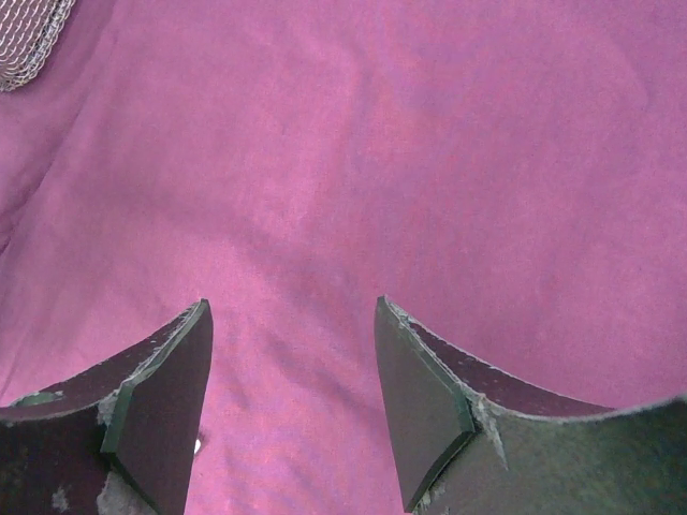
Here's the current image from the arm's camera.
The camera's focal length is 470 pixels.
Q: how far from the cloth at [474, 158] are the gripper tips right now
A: 15.6 cm
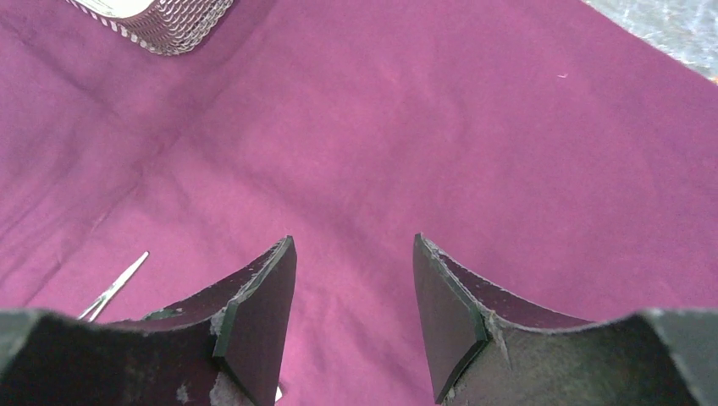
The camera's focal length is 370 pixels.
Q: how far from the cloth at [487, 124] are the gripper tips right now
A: 17.6 cm
